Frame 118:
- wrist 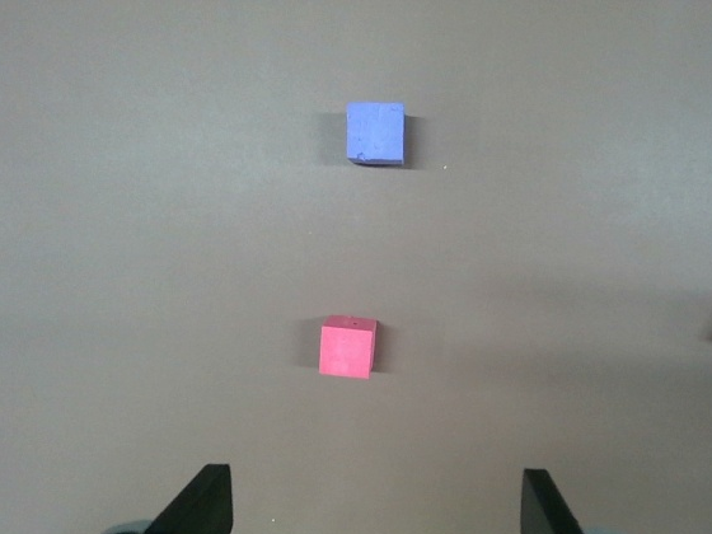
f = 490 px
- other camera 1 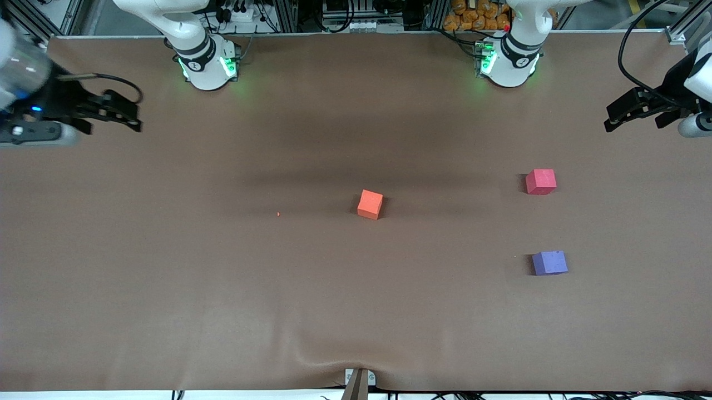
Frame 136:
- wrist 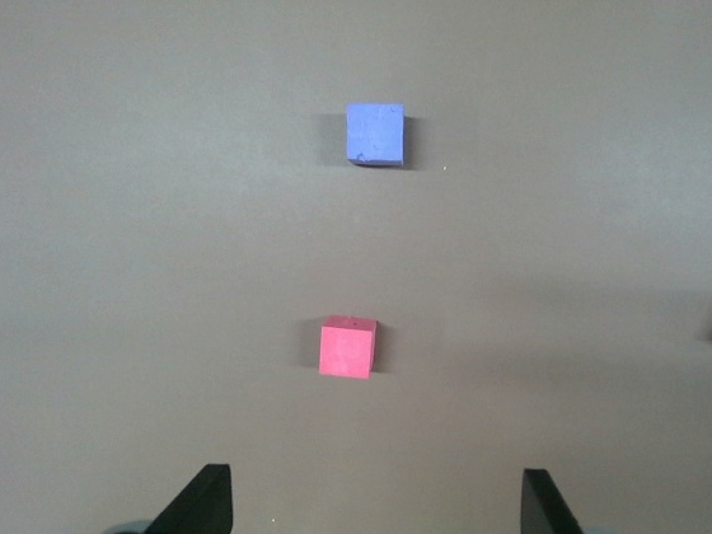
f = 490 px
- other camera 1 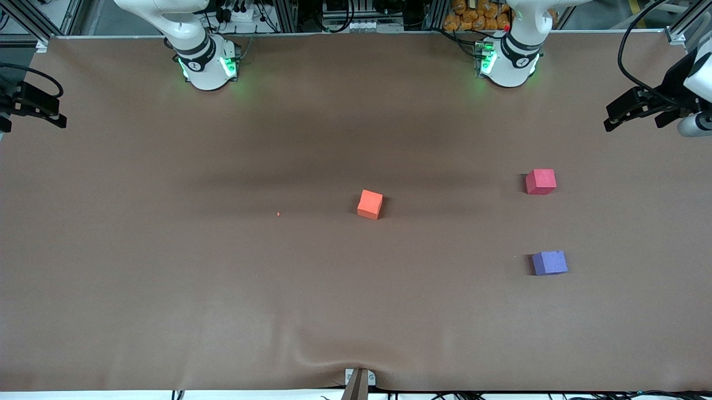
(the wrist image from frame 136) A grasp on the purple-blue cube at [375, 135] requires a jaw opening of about six centimetres.
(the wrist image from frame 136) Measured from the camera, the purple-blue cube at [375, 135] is fifty-three centimetres away.
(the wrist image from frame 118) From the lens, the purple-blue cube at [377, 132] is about fifty-three centimetres away.
